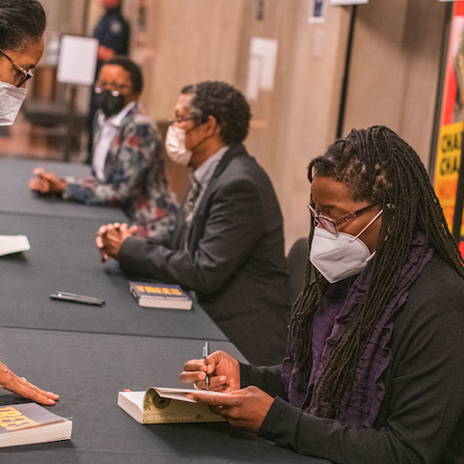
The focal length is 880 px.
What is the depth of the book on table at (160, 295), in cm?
296.5
